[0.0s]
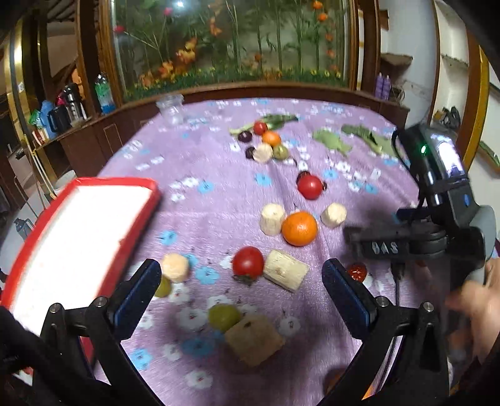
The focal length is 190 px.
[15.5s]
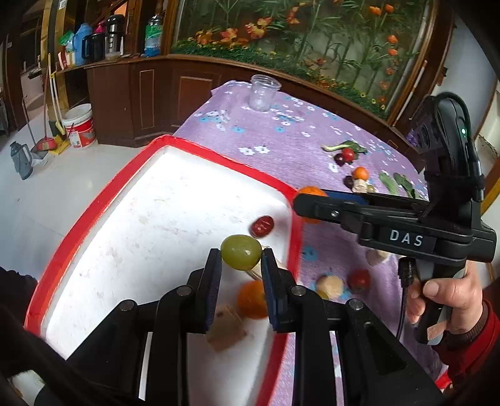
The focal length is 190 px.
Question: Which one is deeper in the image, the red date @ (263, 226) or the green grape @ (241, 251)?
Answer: red date

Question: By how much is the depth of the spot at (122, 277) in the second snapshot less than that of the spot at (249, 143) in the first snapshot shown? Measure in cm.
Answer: 23.1

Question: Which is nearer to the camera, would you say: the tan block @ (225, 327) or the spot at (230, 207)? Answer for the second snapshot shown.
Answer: tan block @ (225, 327)

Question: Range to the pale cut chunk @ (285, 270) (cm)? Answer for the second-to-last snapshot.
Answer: 15.0

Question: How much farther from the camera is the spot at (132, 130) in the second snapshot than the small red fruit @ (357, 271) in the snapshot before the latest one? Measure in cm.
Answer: 108.9

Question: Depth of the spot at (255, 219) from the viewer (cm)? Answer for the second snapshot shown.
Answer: 21.1

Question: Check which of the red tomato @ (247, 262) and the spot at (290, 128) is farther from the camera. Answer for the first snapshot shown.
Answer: spot at (290, 128)

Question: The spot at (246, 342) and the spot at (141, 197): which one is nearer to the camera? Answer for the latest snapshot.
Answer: spot at (246, 342)

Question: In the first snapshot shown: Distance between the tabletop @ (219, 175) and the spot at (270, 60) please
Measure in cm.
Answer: 127.9

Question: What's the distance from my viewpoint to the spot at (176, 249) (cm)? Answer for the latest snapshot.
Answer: 17.5

